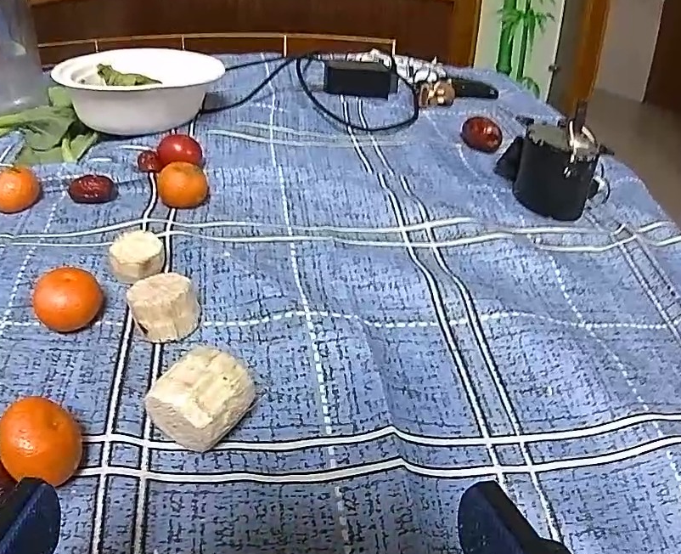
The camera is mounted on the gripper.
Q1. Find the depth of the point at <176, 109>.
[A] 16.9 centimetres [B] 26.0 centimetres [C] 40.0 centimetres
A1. [C] 40.0 centimetres

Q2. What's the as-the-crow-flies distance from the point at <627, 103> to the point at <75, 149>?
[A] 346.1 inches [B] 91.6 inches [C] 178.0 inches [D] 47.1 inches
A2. [C] 178.0 inches

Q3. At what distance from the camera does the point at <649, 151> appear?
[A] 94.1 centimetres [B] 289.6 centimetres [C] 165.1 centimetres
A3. [B] 289.6 centimetres

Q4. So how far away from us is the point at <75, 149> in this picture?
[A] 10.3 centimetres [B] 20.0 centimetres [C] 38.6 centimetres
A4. [C] 38.6 centimetres

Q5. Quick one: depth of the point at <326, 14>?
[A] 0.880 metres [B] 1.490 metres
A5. [A] 0.880 metres

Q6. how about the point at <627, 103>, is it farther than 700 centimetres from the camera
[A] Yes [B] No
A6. [B] No

